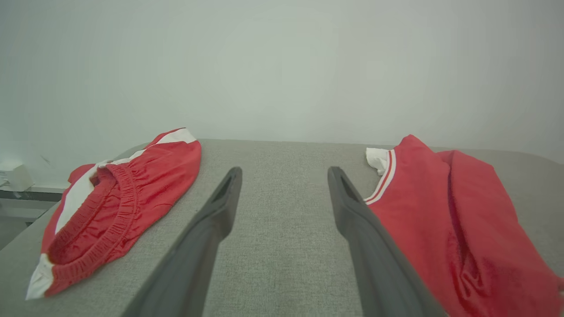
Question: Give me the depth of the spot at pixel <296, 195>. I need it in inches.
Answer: 12.1 inches

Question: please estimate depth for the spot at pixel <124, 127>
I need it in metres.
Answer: 0.648 metres

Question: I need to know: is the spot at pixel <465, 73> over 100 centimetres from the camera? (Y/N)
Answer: N

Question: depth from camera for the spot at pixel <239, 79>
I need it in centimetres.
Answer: 59.5 centimetres

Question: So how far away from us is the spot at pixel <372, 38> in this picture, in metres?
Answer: 0.553 metres

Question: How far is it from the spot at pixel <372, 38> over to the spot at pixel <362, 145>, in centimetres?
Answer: 30.1 centimetres

